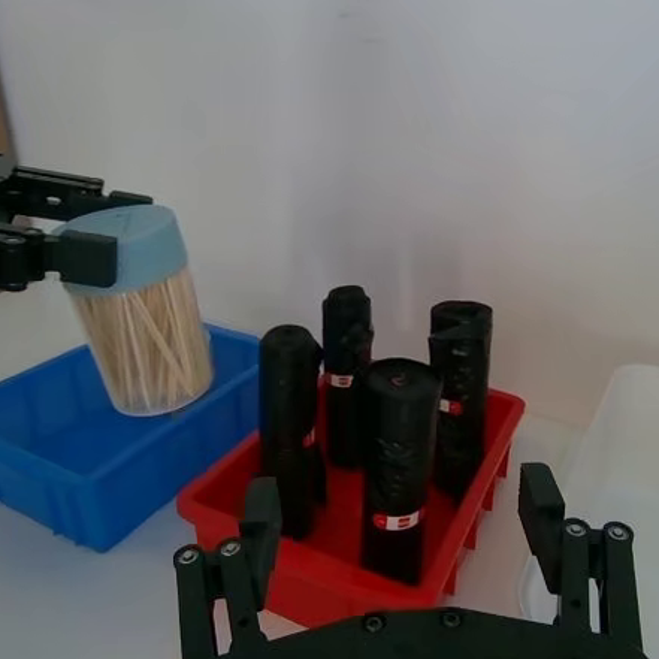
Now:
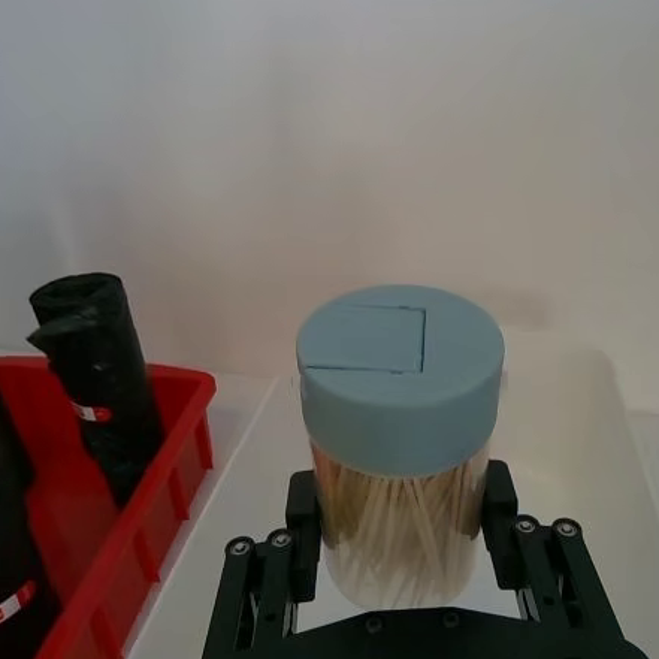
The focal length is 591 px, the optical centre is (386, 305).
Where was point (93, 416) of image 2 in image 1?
[447, 408]
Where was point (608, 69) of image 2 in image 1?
out of view
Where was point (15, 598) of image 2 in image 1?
[417, 514]
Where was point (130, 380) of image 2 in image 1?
[478, 388]
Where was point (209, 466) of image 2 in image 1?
[503, 475]
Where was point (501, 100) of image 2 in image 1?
out of view
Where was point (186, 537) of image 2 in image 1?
[489, 523]
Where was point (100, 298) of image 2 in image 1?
[480, 318]
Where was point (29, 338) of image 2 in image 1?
[426, 340]
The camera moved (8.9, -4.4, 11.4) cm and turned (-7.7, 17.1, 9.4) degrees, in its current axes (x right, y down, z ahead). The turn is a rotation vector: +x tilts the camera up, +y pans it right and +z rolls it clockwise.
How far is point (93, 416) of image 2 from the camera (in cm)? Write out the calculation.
Same point in image 1: (447, 408)
Lens distortion: small
Corrected for the turn = (447, 408) rotated by (7.7, -17.1, -9.4) degrees = (279, 331)
Parallax in x = 279 - 93 = 186 px
Pixels from centre = 279 - 386 = -107 px
Depth = (focal length * move right - pixels from centre * move ahead) / parallax = (591 * 8.9 - (-107) * 11.4) / 186 = (5259.9 - (-1219.8)) / 186 = 6479.7 / 186 = 34.8 cm
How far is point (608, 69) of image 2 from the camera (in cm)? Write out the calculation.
Same point in image 1: out of view, so can't triangulate
Depth ≈ 35.7 cm
